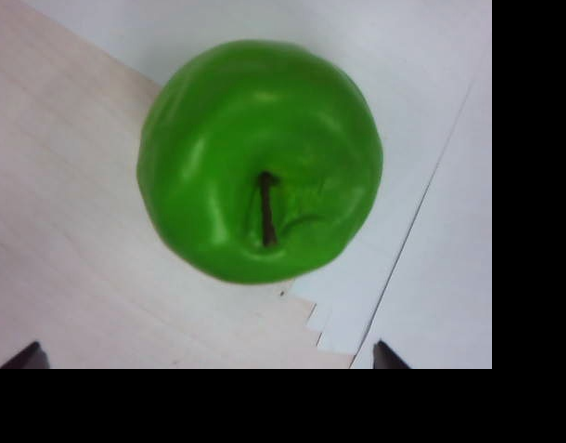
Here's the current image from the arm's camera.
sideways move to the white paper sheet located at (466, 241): Right by 0.124 m
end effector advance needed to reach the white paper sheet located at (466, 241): 0.119 m
